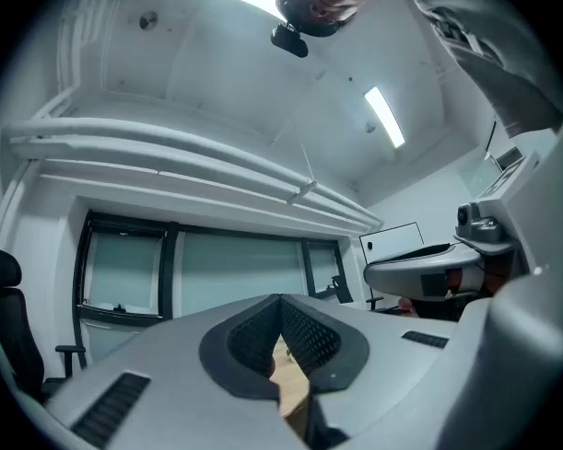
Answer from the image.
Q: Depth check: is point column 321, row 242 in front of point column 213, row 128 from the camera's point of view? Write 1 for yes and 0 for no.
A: 0
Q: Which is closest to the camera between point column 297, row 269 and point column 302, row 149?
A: Point column 297, row 269 is closer to the camera.
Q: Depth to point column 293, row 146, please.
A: Depth: 2.15 m.
